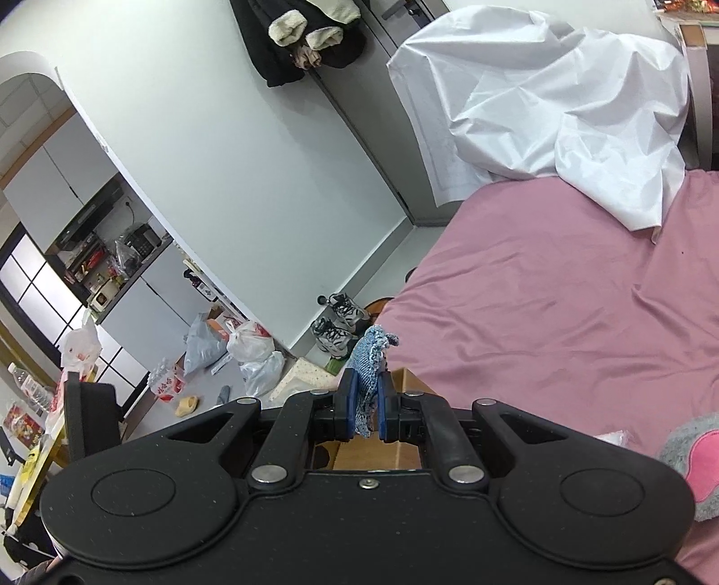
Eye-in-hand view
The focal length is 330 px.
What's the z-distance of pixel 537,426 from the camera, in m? Roughly 0.074m.
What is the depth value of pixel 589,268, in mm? Roughly 341mm.
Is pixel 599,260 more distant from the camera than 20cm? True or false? True.
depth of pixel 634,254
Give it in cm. Roughly 30.5cm.
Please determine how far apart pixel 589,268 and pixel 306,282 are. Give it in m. Roughly 1.229m.
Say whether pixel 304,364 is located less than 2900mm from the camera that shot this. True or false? True.
